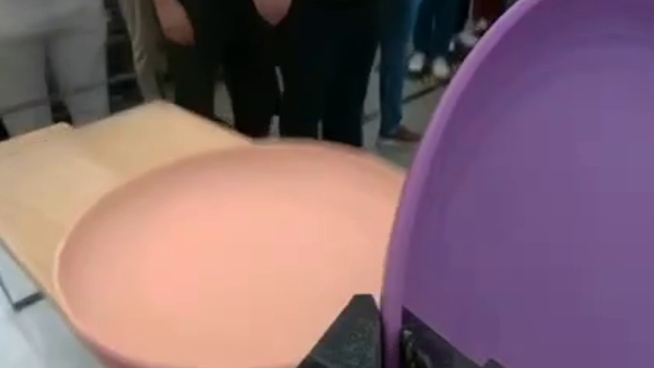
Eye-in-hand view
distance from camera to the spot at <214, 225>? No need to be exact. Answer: 30 centimetres.
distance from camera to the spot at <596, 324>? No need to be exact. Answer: 14 centimetres.
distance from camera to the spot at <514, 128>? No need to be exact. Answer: 14 centimetres.
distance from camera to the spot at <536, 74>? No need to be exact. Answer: 14 centimetres.
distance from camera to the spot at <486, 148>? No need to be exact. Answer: 13 centimetres.
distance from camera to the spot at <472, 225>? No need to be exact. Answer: 13 centimetres.
